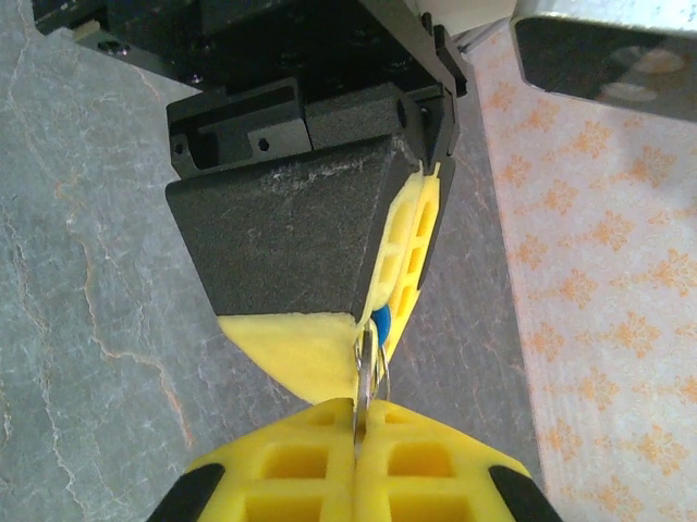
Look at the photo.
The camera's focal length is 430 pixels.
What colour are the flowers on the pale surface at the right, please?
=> Light orange
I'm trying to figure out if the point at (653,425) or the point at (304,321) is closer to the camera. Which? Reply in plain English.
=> The point at (304,321) is the nearer one.
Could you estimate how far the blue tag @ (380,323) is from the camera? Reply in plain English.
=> 10.5 centimeters, roughly.
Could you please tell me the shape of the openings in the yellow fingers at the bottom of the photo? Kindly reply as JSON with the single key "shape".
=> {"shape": "roughly rectangular with rounded corners"}
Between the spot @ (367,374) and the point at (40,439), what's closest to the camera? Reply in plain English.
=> It's the spot @ (367,374).
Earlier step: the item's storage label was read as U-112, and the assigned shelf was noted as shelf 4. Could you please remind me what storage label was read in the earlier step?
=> The storage label was read as U-112.
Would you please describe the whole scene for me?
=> Two grippers with yellow fingers face each other, one reaching in from the bottom edge and the other attached to black hardware at the top. Between them is a small item with thin metal rings and a blue part. Behind them are a grey, veined surface and, on the right, a pale surface with an orange floral pattern.
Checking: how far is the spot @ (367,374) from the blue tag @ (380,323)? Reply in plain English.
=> 2.0 centimeters
